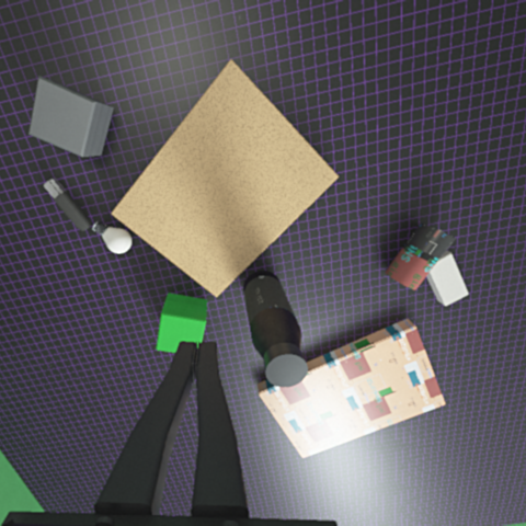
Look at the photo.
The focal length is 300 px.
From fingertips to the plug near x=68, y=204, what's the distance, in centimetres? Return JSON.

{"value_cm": 20.9}

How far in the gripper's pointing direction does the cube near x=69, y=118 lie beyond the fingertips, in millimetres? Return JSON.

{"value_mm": 118}

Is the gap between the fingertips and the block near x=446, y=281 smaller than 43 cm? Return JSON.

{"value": true}

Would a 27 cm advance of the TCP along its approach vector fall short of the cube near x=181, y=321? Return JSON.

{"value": false}

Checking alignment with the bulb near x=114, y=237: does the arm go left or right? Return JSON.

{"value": "left"}

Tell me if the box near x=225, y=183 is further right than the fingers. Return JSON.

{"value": true}

